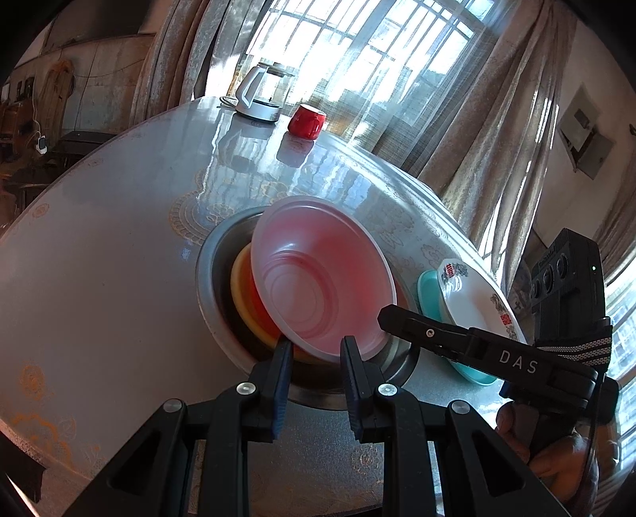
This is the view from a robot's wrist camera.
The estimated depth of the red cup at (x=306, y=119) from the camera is 54.1 cm.
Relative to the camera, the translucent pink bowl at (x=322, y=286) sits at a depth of 19.6 cm.
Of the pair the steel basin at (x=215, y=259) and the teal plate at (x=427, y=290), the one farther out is the teal plate.
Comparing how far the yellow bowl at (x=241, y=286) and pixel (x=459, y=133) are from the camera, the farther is pixel (x=459, y=133).
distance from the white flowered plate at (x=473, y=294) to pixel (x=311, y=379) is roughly 33.9 cm
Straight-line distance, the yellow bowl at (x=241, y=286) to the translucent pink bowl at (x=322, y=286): 7.8 cm.
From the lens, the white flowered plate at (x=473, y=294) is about 34.0 cm away.
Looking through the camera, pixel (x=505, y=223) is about 105.0 cm away.
